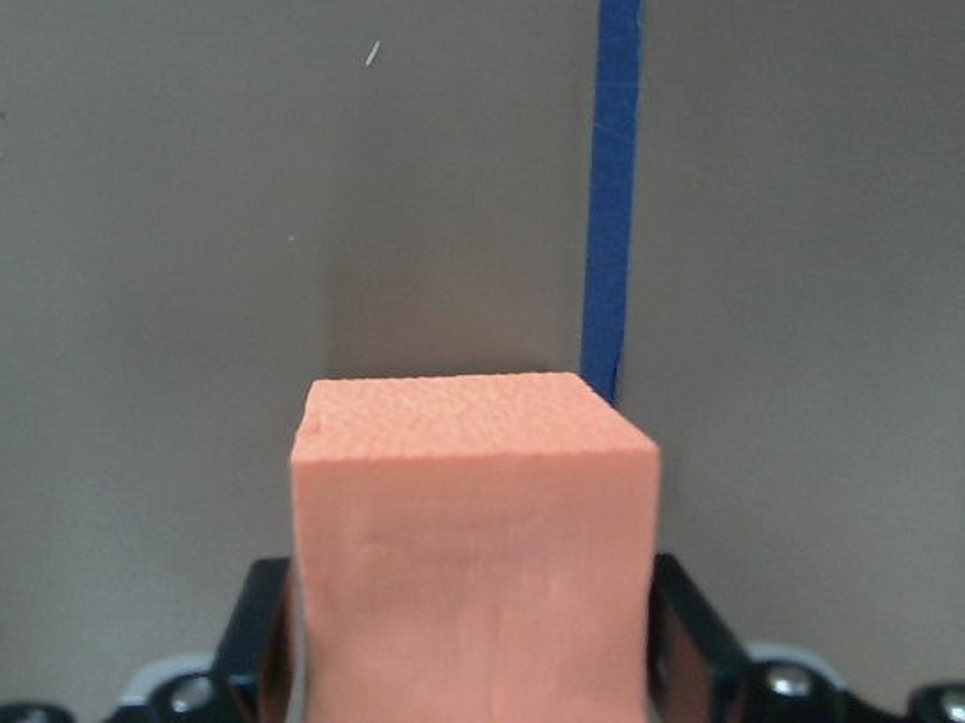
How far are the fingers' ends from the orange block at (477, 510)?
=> I estimate 3.4 centimetres.
